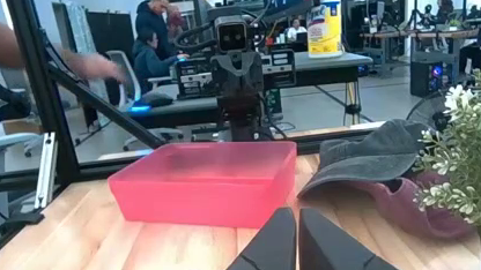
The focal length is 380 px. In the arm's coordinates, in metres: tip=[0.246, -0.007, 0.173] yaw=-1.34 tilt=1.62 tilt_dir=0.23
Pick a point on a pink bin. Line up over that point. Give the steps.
Pink bin: at (207, 188)
Going straight down, the gripper lands: below the image
Offset right in the image ≈ -0.095 m
Offset up in the image ≈ 0.363 m
Image right, in the arm's axes = (cos(yaw), sin(yaw)) = (cos(-1.34), sin(-1.34)) = (0.229, -0.973)
Image up, in the arm's axes = (-sin(yaw), cos(yaw)) = (0.973, 0.229)
Move = offset right × image right + offset up × image up = -0.095 × (0.229, -0.973) + 0.363 × (0.973, 0.229) = (0.331, 0.176) m
Goal = tip + move = (0.246, -0.007) + (0.331, 0.176) = (0.577, 0.169) m
Distance to move = √(0.331² + 0.176²) = 0.375 m
Lined up to begin with (within 0.02 m)? 0.375 ≥ 0.02, so no
